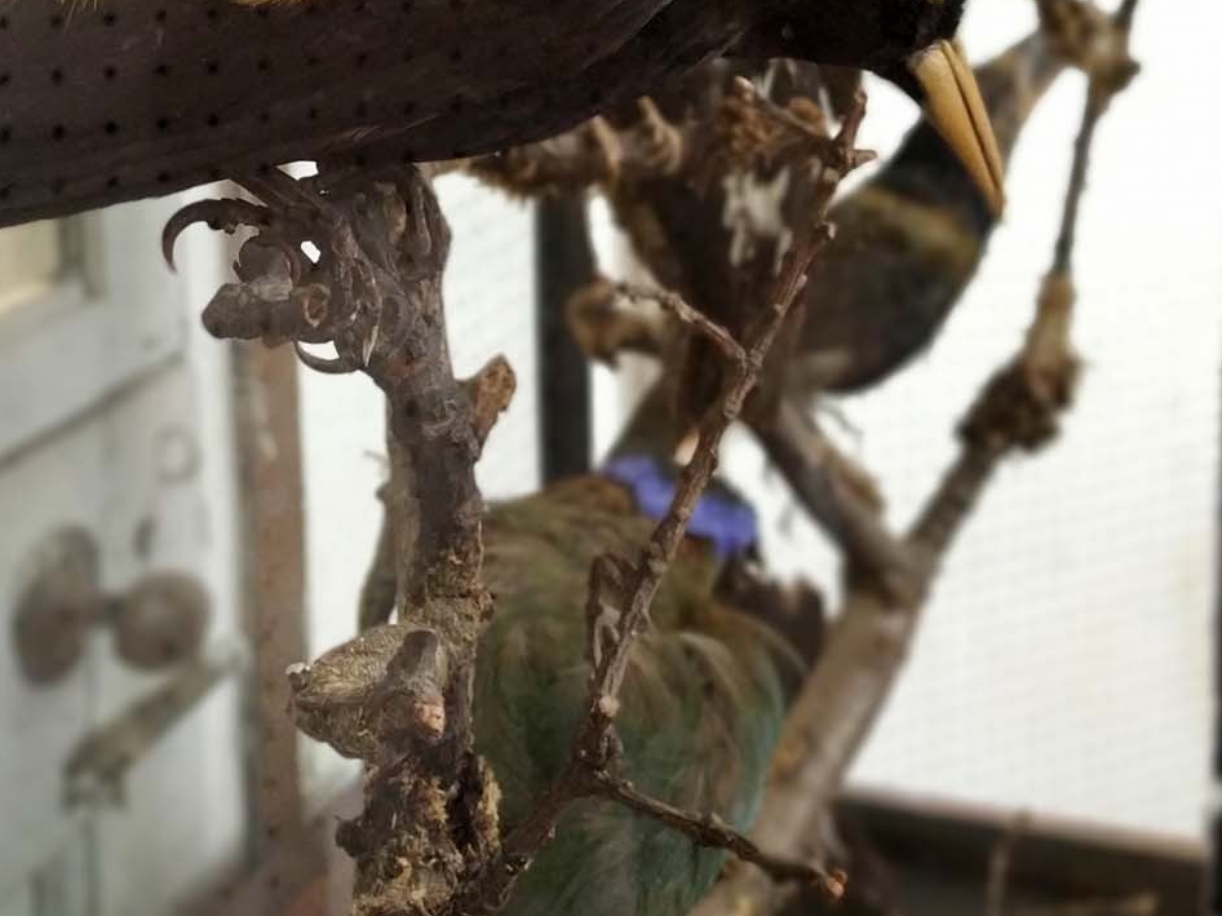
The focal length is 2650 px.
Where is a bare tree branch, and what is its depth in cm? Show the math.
Location: (654, 561)
Endpoints: (491, 915), (858, 96)
Size in the image = √((858 - 491)² + (915 - 96)²) = 897 px
Physical size ≈ 18.5 cm
Distance from the camera = focal length × physical size / size in the image = 2650 × 18.5 / 897 = 54.7 cm
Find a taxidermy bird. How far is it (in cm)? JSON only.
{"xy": [664, 747], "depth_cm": 65.2}
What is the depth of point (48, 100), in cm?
56.3
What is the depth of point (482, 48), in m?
0.583
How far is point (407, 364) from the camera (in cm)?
60.1
